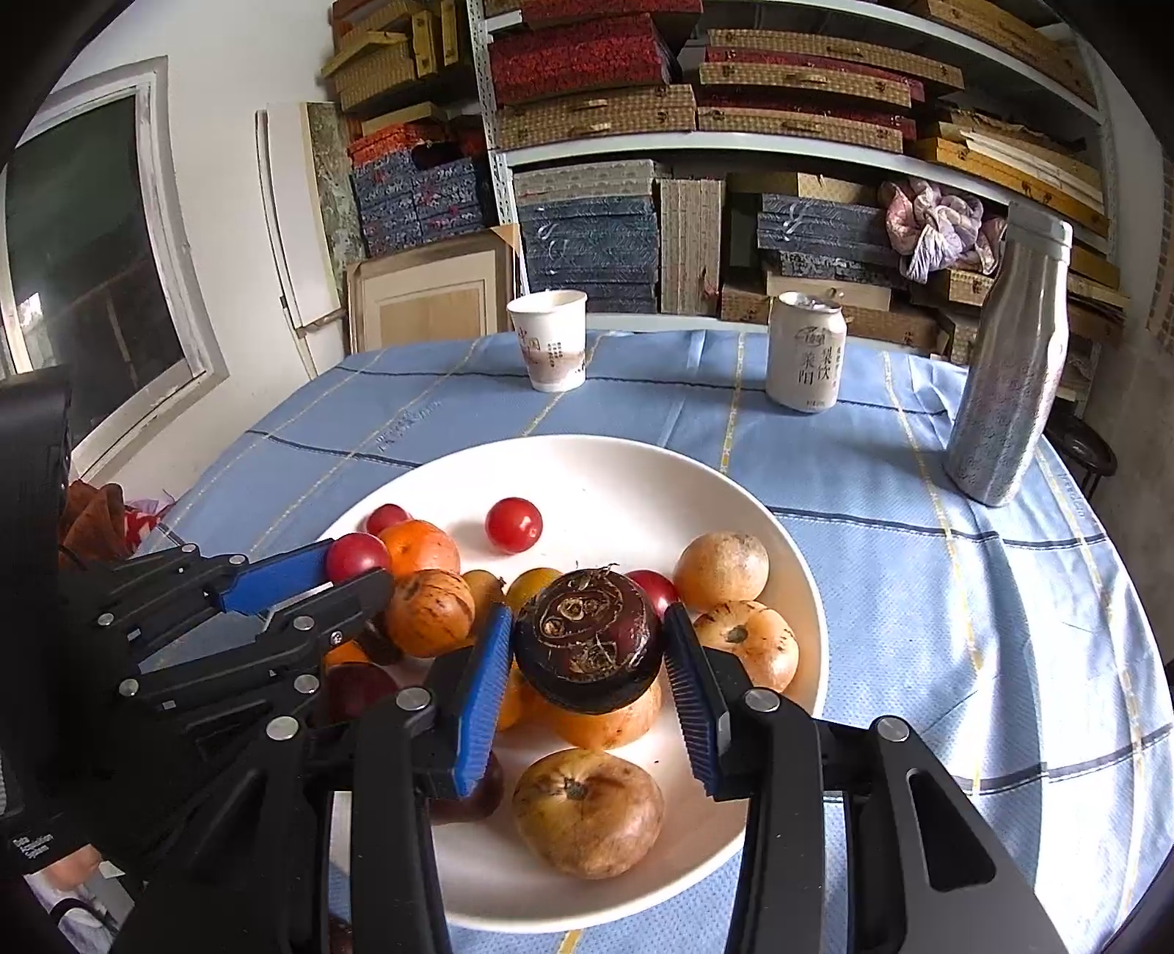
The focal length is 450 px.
**Question:** what depth is the white plate at
Answer in centimetres. A rough figure will do. Answer in a sentence.
**Answer:** The white plate appears at a camera distance of 26 cm.

**Question:** Teleop here, how wide is the dark wrinkled fruit at [588, 647] so I can set the jaws in centimetres? A rough figure will do. Answer in a sentence.
**Answer:** The physical width of the dark wrinkled fruit at [588, 647] comes out to 4 cm.

**Question:** Can the hand, opened 9 cm, get around the white paper cup? Return a boolean.
**Answer:** true

**Question:** Depth reading at the white paper cup in centimetres? A rough figure will do. Answer in a sentence.
**Answer:** The camera sees the white paper cup at a depth of 36 cm.

